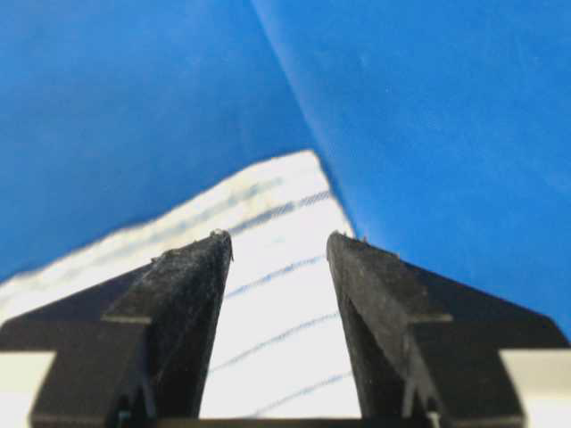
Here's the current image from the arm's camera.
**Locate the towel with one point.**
(277, 304)

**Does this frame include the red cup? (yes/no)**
No

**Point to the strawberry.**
Strawberry not found

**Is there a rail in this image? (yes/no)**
No

